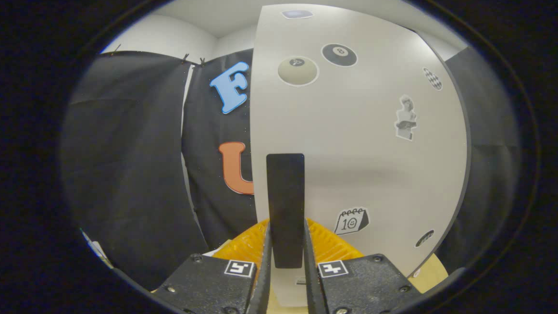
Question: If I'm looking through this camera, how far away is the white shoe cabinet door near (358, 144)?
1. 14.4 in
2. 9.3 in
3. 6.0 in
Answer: 3

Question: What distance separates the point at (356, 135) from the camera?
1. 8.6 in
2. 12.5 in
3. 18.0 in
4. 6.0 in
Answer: 4

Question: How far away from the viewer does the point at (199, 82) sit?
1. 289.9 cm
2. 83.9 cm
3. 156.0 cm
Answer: 2

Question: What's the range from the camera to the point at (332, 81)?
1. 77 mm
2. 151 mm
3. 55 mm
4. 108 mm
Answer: 2

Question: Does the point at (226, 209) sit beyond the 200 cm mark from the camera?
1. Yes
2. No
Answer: 2

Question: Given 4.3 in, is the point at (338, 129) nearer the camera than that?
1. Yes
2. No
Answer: 2

